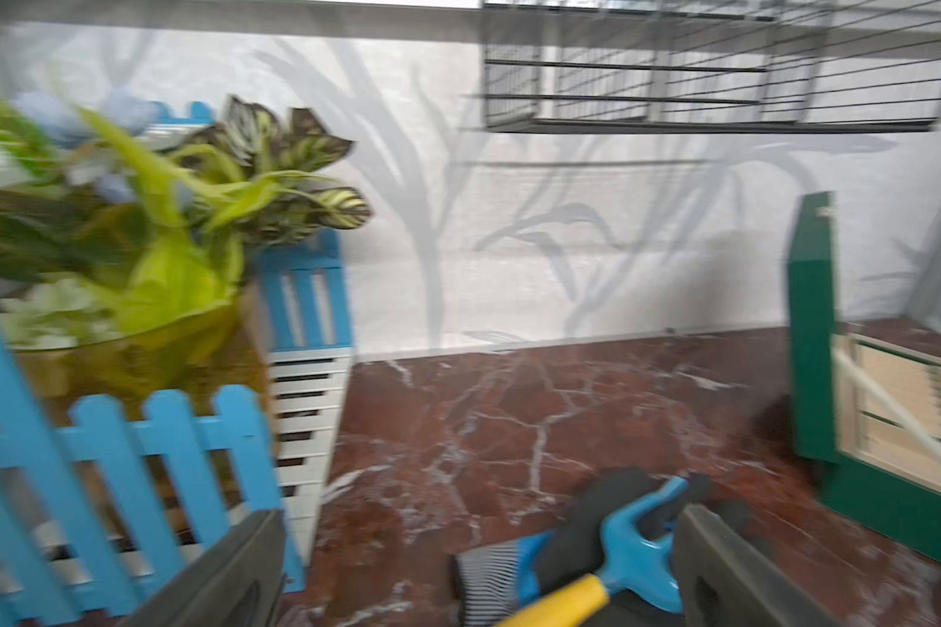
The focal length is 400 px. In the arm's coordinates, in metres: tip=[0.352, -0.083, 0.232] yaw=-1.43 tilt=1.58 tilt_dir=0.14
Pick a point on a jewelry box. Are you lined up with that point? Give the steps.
Jewelry box: pixel (922, 522)
Spot straight below the gripper: below the image
Error right in the image: about 0.357 m
Error up in the image: about 0.145 m
Image right, in the arm's axes = (cos(yaw), sin(yaw)) = (cos(-1.43), sin(-1.43)) = (0.140, -0.990)
Image up, in the arm's axes = (-sin(yaw), cos(yaw)) = (0.990, 0.140)
Move = error right * image right + error up * image up = 0.357 * (0.140, -0.990) + 0.145 * (0.990, 0.140) = (0.194, -0.333) m
New position = tip + move = (0.352, -0.083) + (0.194, -0.333) = (0.546, -0.416) m
Length of the move = sqrt(0.194^2 + (-0.333)^2) = 0.385 m
Lined up (within 0.02 m)? 0.385 >= 0.02, so no
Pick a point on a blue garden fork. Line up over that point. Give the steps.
Blue garden fork: pixel (631, 541)
Spot straight below the gripper: below the image
Error right in the image: about 0.124 m
Error up in the image: about 0.133 m
Image right, in the arm's axes = (cos(yaw), sin(yaw)) = (cos(-1.43), sin(-1.43)) = (0.140, -0.990)
Image up, in the arm's axes = (-sin(yaw), cos(yaw)) = (0.990, 0.140)
Move = error right * image right + error up * image up = 0.124 * (0.140, -0.990) + 0.133 * (0.990, 0.140) = (0.149, -0.104) m
New position = tip + move = (0.352, -0.083) + (0.149, -0.104) = (0.501, -0.187) m
Length of the move = sqrt(0.149^2 + (-0.104)^2) = 0.182 m
Lined up before moving (within 0.02 m)? 0.182 >= 0.02, so no
